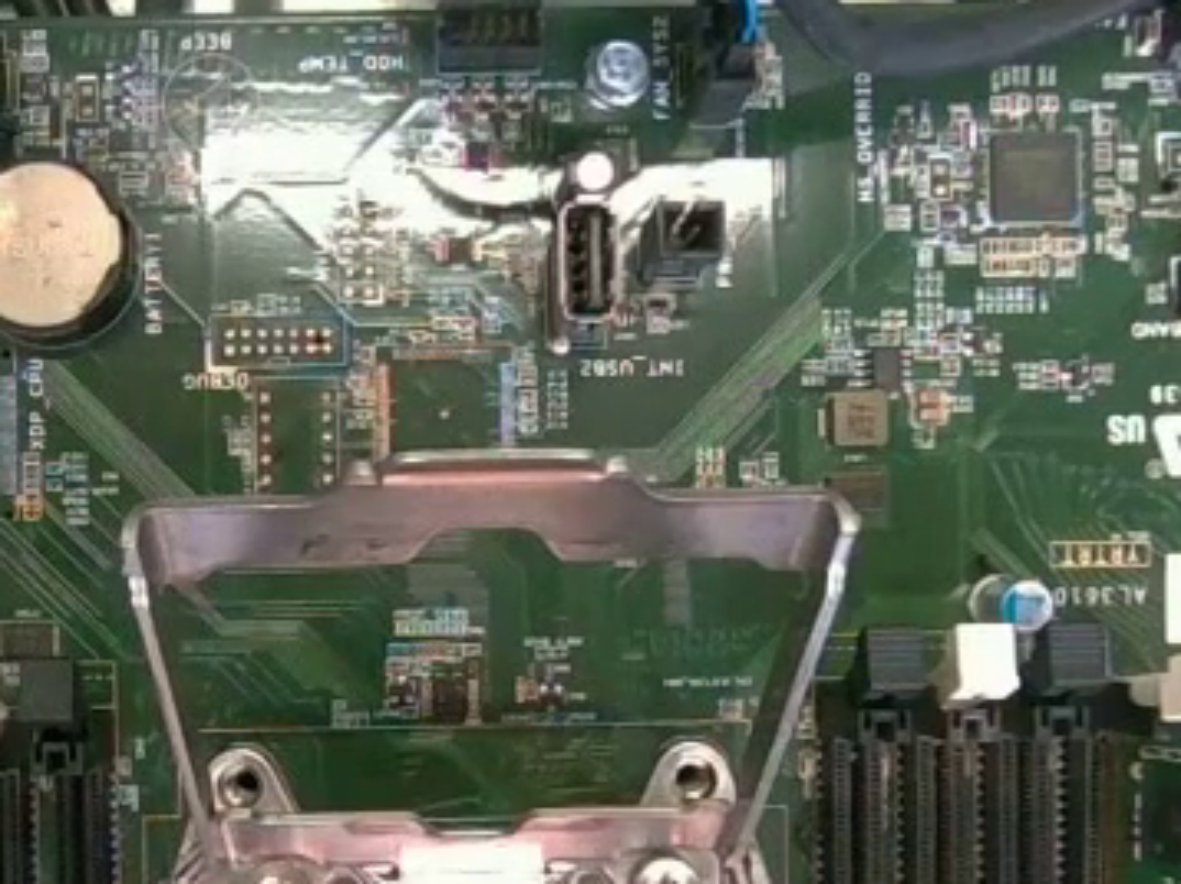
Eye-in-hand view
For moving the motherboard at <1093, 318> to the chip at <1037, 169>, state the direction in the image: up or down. up
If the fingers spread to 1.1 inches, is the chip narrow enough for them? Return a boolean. true
